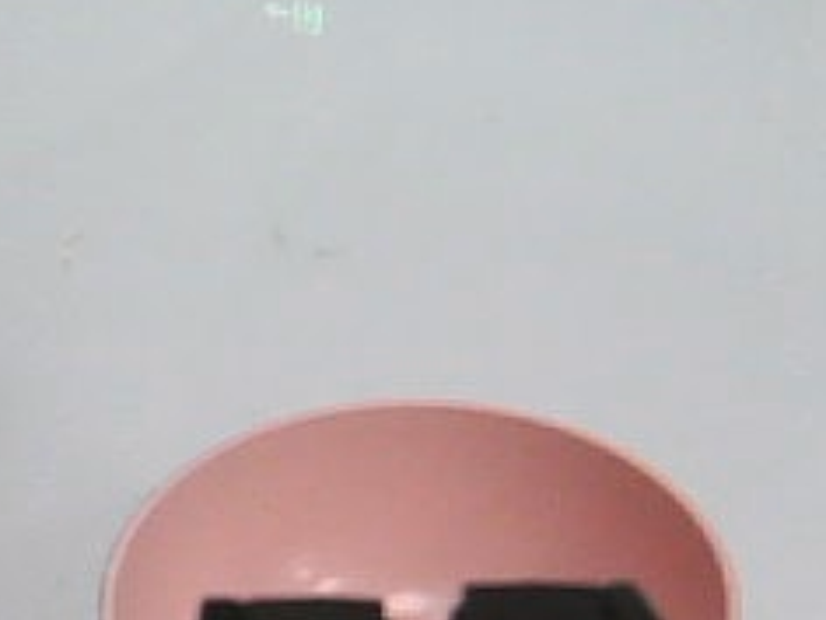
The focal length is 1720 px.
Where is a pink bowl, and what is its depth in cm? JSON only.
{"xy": [404, 502], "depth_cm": 42.9}
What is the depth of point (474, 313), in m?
0.58
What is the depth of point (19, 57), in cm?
78.1
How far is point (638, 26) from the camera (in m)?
0.82
